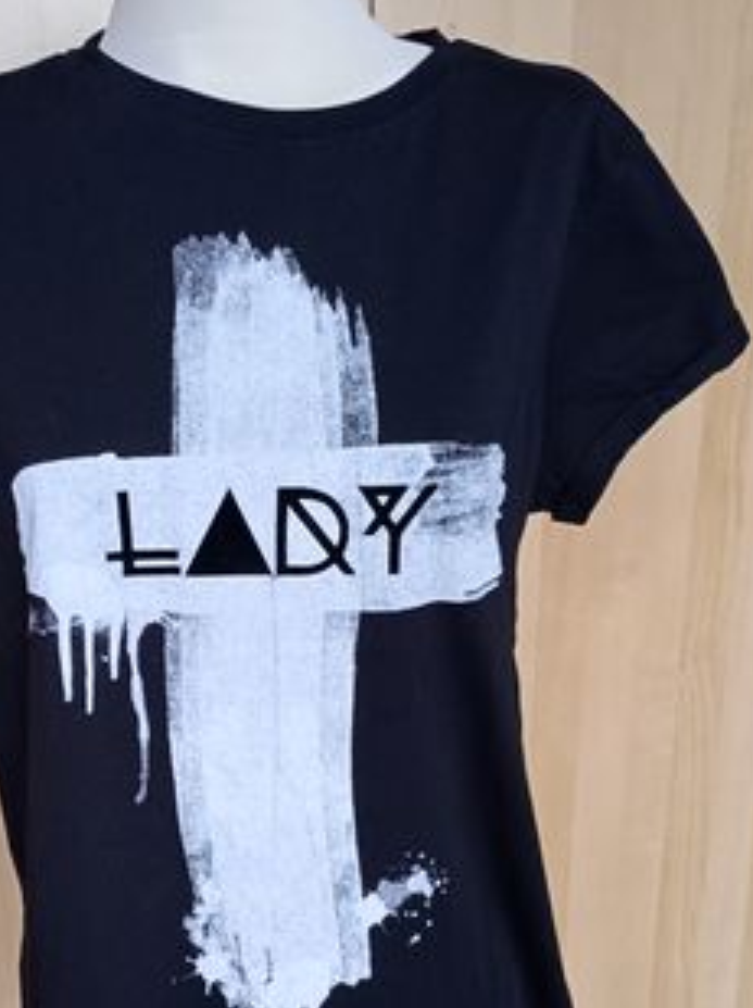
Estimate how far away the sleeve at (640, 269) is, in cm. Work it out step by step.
Opposite edges: (592, 83), (578, 525)
Real span ~ 25.4 cm
Span in the image = sqrt((592 - 578)**2 + (525 - 83)**2) = 442 px
Focal length ~ 1230 px
Distance from the camera = focal length * real span / span in the image = 1230 * 25.4 / 442 = 70.7 cm
